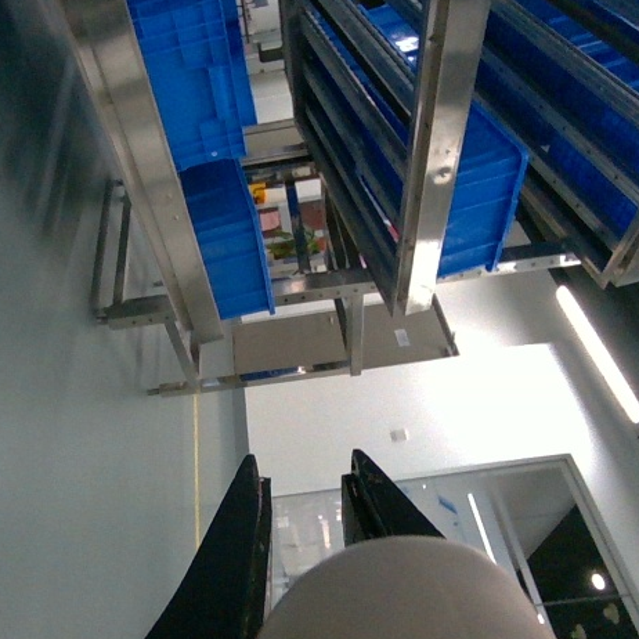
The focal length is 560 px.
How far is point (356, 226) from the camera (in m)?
1.65
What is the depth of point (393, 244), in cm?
147.6
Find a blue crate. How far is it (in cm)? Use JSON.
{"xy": [246, 266], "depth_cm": 132.6}
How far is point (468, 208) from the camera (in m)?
1.23
